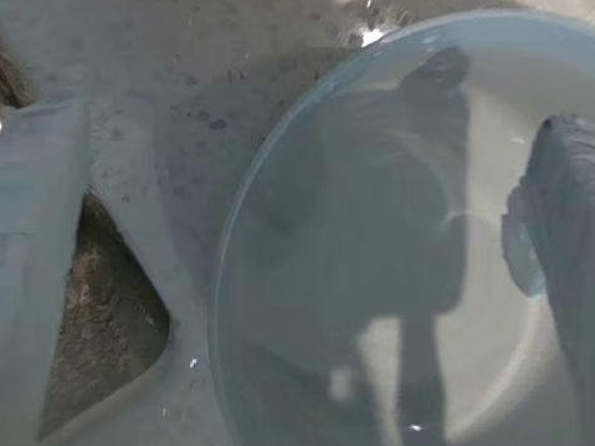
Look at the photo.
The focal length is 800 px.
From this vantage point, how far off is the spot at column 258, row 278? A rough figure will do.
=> 208 millimeters
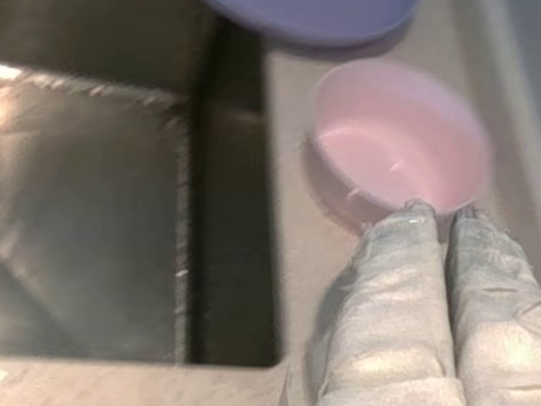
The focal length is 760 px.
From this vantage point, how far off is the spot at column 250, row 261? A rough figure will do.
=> 524 millimeters
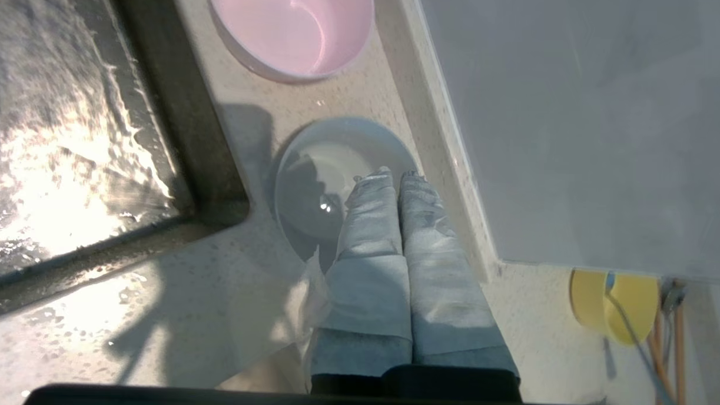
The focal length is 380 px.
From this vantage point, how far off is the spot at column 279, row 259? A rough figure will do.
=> 303 millimeters
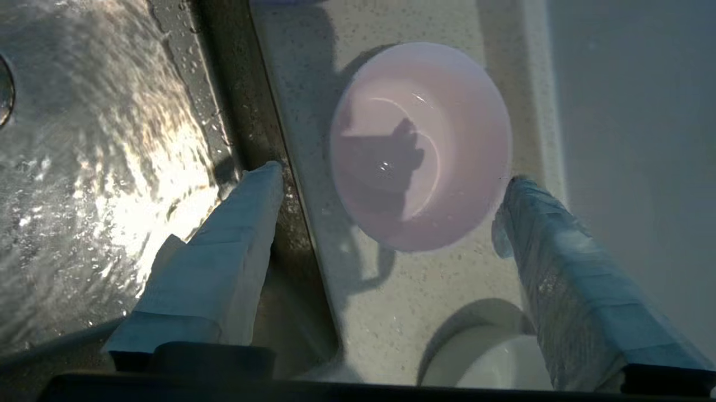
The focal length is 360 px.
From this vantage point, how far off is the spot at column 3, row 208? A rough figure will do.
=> 347 millimeters
